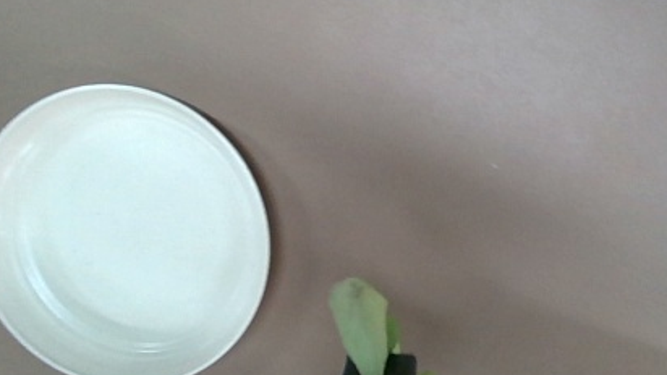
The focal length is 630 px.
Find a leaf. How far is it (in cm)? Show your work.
Pixel: (358, 304)
Opposite edges: (343, 346), (391, 325)
Size in the image = √((391 − 343)² + (346 − 325)²) = 52 px
Physical size ≈ 1.3 cm
Distance = focal length × physical size / size in the image = 630 × 1.3 / 52 = 15.8 cm
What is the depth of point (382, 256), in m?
0.41
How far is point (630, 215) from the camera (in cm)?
39.7
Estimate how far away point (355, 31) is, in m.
0.39
